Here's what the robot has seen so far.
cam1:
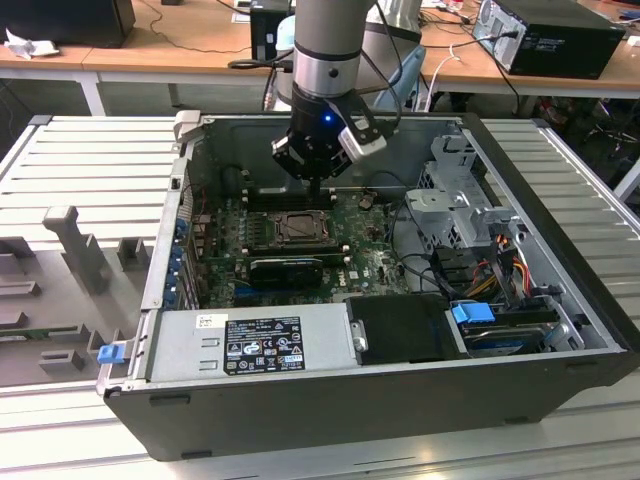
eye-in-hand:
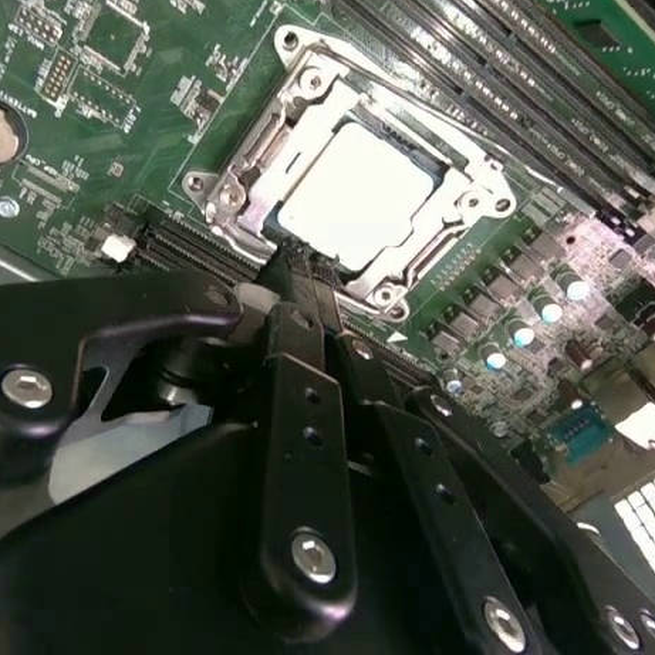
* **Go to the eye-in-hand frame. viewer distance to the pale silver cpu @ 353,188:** 19 centimeters
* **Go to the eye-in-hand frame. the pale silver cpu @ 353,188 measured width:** 4 centimeters
